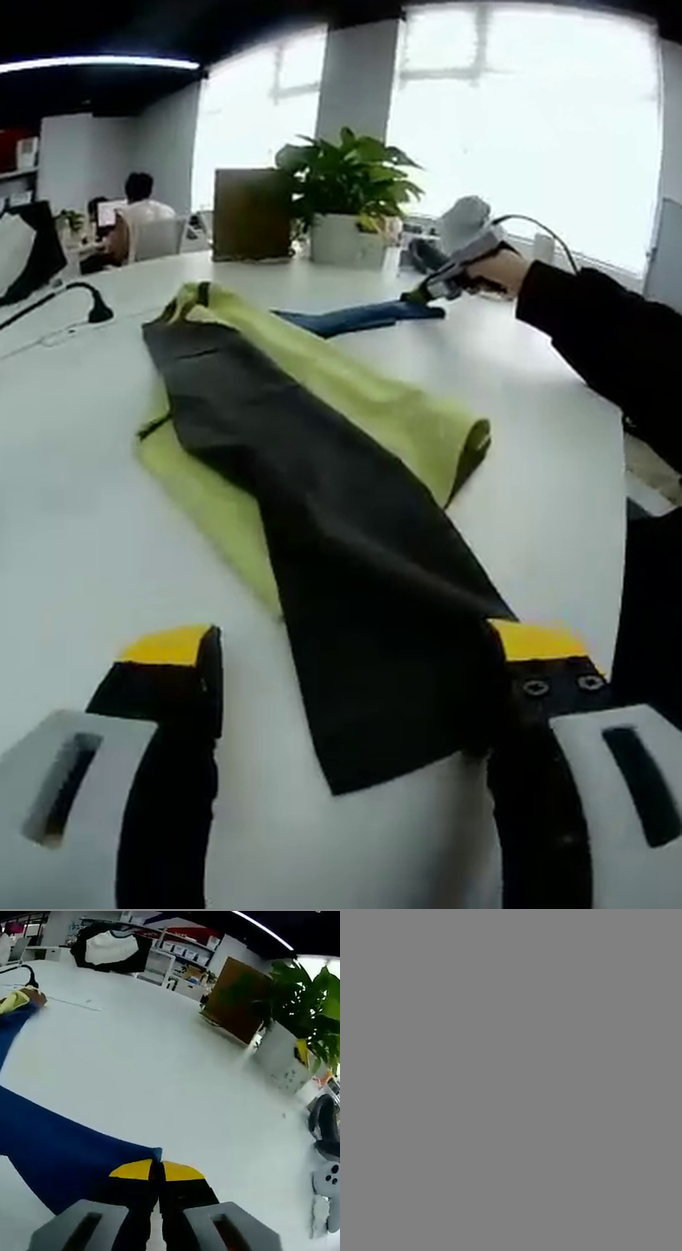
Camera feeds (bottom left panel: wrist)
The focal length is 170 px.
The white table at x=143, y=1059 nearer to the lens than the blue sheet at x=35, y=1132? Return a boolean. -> false
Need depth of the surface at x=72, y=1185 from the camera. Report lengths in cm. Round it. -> around 8 centimeters
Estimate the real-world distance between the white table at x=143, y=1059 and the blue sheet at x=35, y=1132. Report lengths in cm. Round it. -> around 16 centimeters
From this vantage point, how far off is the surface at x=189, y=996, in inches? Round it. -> around 95 inches
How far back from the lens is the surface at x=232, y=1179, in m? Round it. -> around 0.14 meters
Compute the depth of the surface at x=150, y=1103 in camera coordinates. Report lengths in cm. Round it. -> around 17 centimeters
